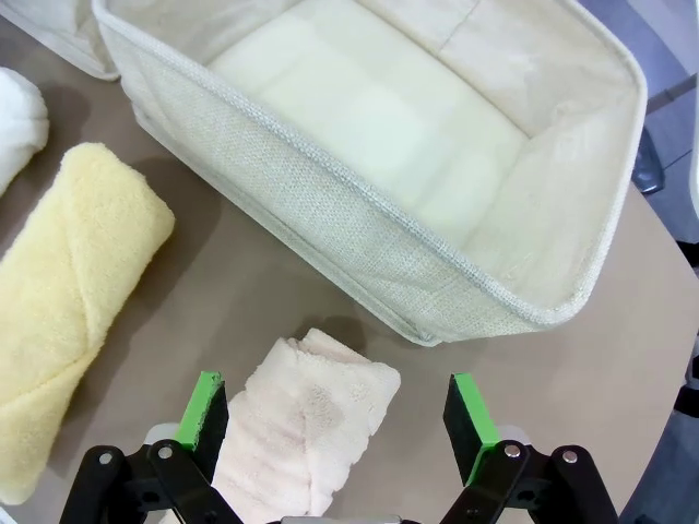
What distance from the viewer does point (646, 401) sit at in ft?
0.980

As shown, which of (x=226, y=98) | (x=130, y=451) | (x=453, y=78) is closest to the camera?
(x=226, y=98)

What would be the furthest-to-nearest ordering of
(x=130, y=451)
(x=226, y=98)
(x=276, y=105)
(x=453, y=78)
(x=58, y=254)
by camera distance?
(x=453, y=78) > (x=276, y=105) > (x=130, y=451) > (x=58, y=254) > (x=226, y=98)

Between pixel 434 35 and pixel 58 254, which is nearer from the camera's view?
pixel 58 254

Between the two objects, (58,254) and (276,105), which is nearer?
(58,254)

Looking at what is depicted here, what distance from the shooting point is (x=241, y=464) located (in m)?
0.173

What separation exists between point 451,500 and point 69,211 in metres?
0.306

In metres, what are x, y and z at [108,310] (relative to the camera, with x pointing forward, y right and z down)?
(0.185, -0.130, 0.022)

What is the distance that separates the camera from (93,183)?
0.164 m

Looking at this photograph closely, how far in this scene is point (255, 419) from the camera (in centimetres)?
17.8

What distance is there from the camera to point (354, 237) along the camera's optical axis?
0.545 ft

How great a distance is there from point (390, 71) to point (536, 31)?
117 millimetres

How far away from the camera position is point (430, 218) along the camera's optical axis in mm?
270

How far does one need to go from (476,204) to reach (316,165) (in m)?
0.179

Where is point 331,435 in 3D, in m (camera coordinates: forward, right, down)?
(0.180, -0.009, 0.080)

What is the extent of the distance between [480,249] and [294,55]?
0.196 m

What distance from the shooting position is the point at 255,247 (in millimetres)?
246

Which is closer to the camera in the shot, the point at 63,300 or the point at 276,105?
the point at 63,300

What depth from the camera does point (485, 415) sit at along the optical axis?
11.2cm

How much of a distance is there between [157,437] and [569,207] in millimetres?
214

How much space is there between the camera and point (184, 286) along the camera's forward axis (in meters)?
0.235

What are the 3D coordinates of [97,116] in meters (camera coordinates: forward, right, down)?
(0.236, -0.187, -0.113)

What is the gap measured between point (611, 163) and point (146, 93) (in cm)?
24.6
